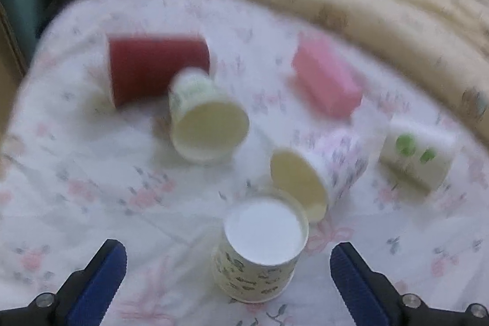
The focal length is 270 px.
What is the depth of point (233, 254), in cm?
15.4
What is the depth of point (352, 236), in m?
0.23
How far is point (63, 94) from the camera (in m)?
0.30
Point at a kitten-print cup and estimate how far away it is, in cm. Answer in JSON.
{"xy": [318, 171], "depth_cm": 19.1}
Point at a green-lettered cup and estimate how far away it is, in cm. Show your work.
Position in the image: (204, 120)
Opposite edges: (174, 147), (225, 91)
Size in pixels = √((225 − 174)² + (147 − 91)²) = 76 px
Physical size ≈ 6.7 cm
Depth = focal length × physical size / size in pixels = 270 × 6.7 / 76 = 23.8 cm
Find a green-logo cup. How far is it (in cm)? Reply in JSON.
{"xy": [417, 156], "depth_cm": 23.3}
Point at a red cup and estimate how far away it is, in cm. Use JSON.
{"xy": [155, 68], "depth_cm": 26.9}
